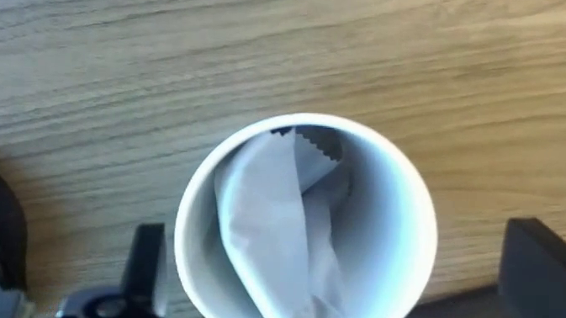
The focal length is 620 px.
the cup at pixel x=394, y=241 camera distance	9.4 in.
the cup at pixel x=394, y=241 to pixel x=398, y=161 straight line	1.8 in.
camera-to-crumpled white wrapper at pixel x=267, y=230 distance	8.8 in.
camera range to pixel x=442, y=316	12.9 in.
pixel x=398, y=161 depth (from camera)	8.1 in.
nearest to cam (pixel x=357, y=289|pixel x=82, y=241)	Pixel x=357, y=289.
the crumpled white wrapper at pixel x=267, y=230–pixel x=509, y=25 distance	6.5 in.
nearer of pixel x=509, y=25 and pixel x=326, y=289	Pixel x=326, y=289.
